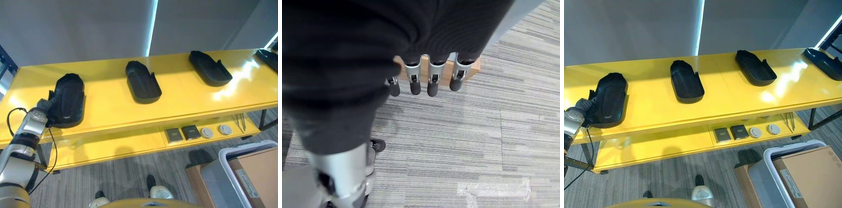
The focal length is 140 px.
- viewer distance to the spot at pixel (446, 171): 622 millimetres
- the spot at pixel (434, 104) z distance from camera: 699 millimetres
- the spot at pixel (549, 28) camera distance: 1076 millimetres
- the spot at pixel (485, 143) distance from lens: 704 millimetres
